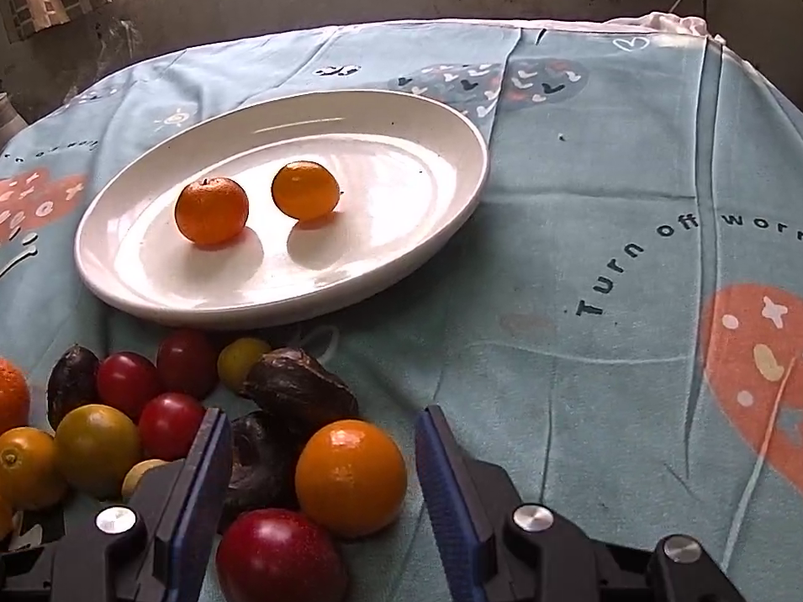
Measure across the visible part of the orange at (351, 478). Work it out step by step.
Actual span ≈ 3.7 cm
Edge pixels: (297, 460), (404, 497)
Span in the image = √((404 - 297)² + (497 - 460)²) = 113 px
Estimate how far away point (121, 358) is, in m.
0.222
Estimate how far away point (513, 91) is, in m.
0.364
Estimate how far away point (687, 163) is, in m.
0.261
